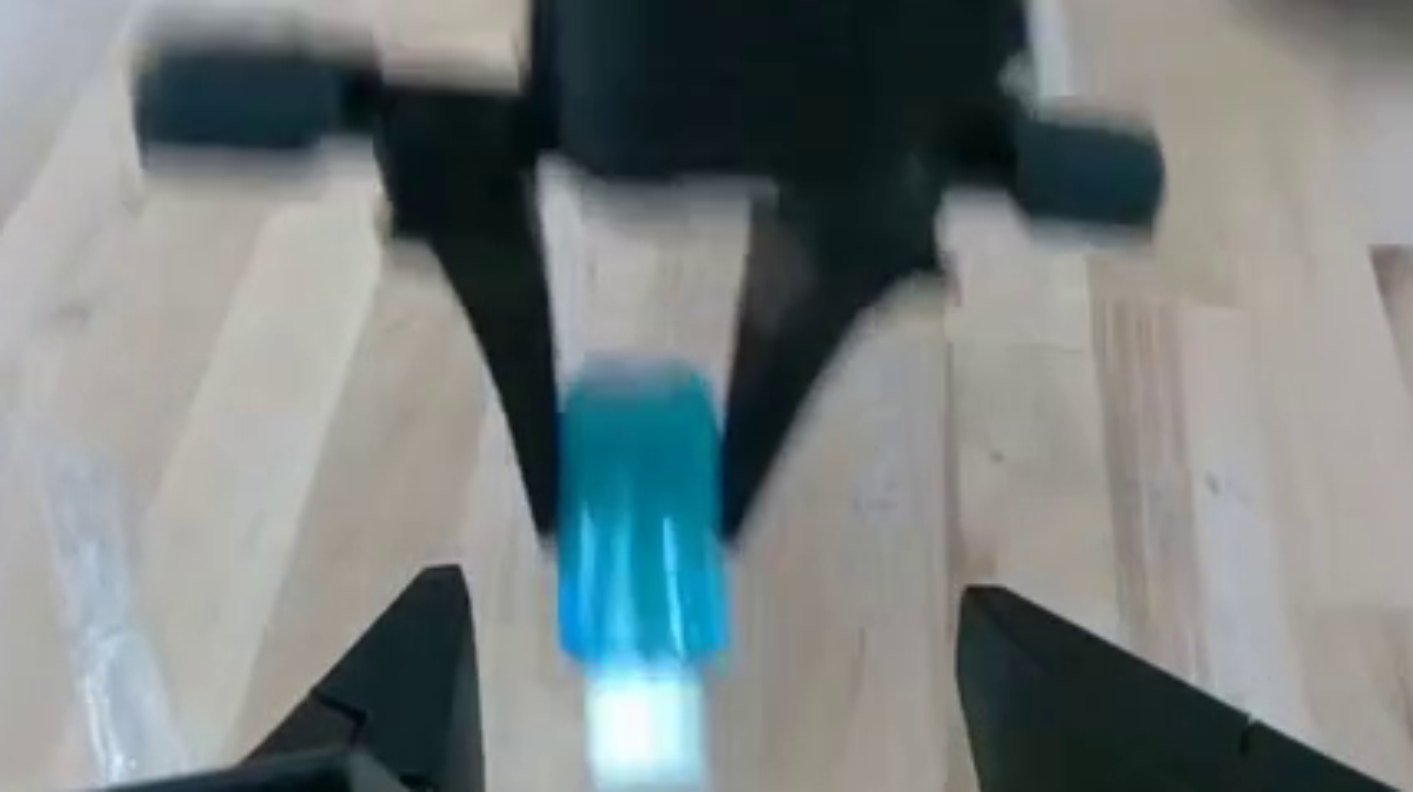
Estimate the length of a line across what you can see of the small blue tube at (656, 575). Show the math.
Actual span ≈ 3.3 cm
Edges: (559, 575), (721, 575)
Span in the image = 721 − 559 = 162 px
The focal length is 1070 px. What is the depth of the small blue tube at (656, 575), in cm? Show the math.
Depth = focal length × actual span ÷ span in the image = 1070 × 3.3 ÷ 162 = 21.8 cm
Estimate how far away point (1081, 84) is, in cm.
40.3
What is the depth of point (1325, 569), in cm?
30.1
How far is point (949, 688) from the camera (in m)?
0.29
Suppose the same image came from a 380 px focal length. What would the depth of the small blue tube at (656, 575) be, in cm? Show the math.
Depth = focal length × actual span ÷ span in the image = 380 × 3.3 ÷ 162 = 7.7 cm
